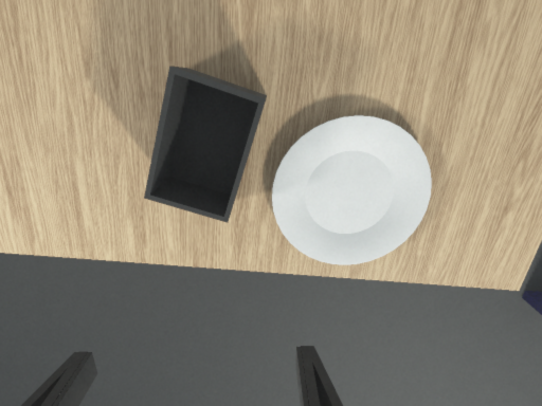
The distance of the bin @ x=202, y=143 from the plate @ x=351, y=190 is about 0.214 m.
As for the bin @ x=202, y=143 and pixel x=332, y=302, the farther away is pixel x=332, y=302.
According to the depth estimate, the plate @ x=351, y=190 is 0.442 m from the camera.
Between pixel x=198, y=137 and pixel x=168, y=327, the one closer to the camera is pixel x=198, y=137.
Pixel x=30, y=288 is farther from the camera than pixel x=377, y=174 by 0.811 m.
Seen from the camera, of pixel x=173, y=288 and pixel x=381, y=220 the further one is pixel x=173, y=288.
